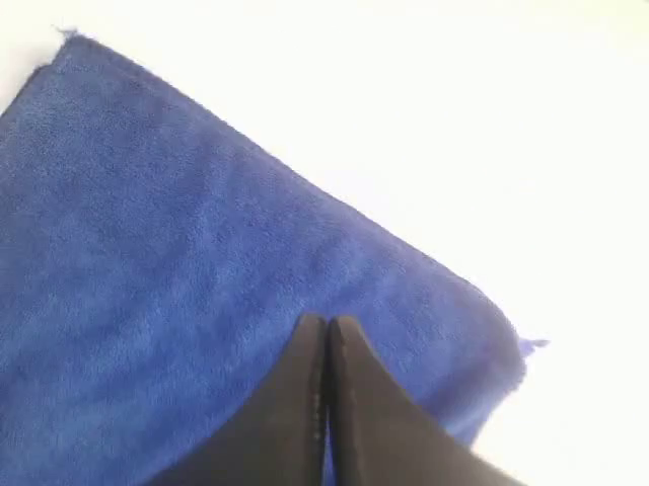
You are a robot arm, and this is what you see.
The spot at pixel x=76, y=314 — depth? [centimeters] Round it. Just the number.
22
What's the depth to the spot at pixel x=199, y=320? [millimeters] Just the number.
235
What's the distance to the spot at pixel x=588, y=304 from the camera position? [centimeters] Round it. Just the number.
30
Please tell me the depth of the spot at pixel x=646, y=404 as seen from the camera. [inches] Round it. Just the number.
12
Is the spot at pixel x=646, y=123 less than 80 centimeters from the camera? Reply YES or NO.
YES
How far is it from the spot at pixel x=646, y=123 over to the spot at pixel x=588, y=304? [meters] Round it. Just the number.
0.13
